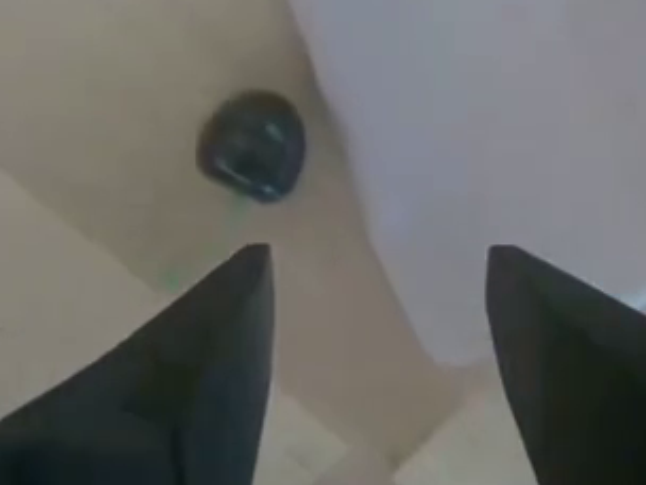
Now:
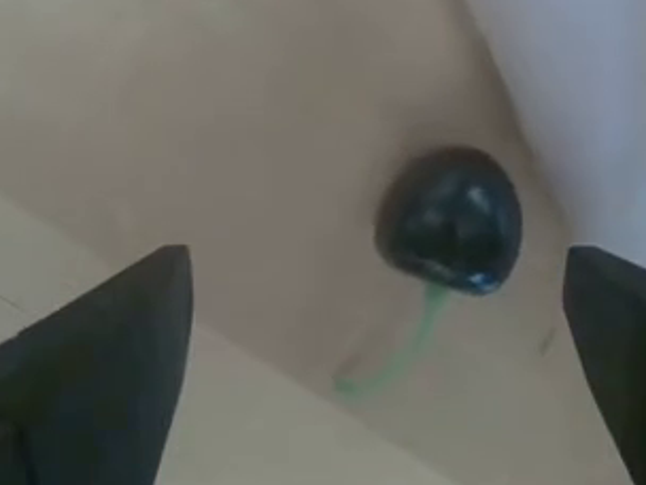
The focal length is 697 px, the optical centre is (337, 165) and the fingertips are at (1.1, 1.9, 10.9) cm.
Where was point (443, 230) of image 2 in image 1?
[246, 153]
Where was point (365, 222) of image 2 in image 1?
[190, 140]
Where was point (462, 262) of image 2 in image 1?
[258, 177]
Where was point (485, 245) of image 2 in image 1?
[276, 166]
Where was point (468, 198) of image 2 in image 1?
[266, 131]
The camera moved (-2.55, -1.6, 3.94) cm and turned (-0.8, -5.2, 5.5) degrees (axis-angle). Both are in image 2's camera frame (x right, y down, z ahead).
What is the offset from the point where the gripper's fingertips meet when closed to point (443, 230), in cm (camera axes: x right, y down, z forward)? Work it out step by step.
Same point in image 1: (246, 153)
Lens distortion: small
Corrected for the turn = (246, 153) rotated by (0.8, 5.2, -5.5) degrees = (308, 149)
Shift in x = 308 - 443 = -135 px
Pixels from centre = 308 - 337 = -29 px
Depth = (focal length · move right - pixels from centre · move ahead) / shift = (697 · (-2.55) - (-29) · 3.94) / (-135) = (-1777.35 - (-114.26)) / (-135) = -1663.09 / (-135) = 12.3 cm
Right of the camera = (x - centre x) · depth / focal length = (443 - 337) · 12.3 / 697 = 1.9 cm
Down from the camera = (y - centre y) · depth / focal length = (230 - 165) · 12.3 / 697 = 1.1 cm
Offset = (right, down, depth) - fingertips = (1.9, 1.1, 12.3) - (1.1, 1.9, 10.9) = (0.8, -0.8, 1.4) cm
Between the fingers? no
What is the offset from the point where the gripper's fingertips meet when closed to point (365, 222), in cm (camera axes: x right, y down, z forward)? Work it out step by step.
Same point in image 1: (190, 140)
Lens distortion: small
Corrected for the turn = (190, 140) rotated by (0.8, 5.2, -5.5) degrees = (253, 142)
Shift in x = 253 - 365 = -112 px
Pixels from centre = 253 - 337 = -84 px
Depth = (focal length · move right - pixels from centre · move ahead) / shift = (697 · (-2.55) - (-84) · 3.94) / (-112) = (-1777.35 - (-330.96)) / (-112) = -1446.39 / (-112) = 12.9 cm
Right of the camera = (x - centre x) · depth / focal length = (365 - 337) · 12.9 / 697 = 0.5 cm
Down from the camera = (y - centre y) · depth / focal length = (222 - 165) · 12.9 / 697 = 1.1 cm
Offset = (right, down, depth) - fingertips = (0.5, 1.1, 12.9) - (1.1, 1.9, 10.9) = (-0.6, -0.8, 2.0) cm
Between the fingers? no
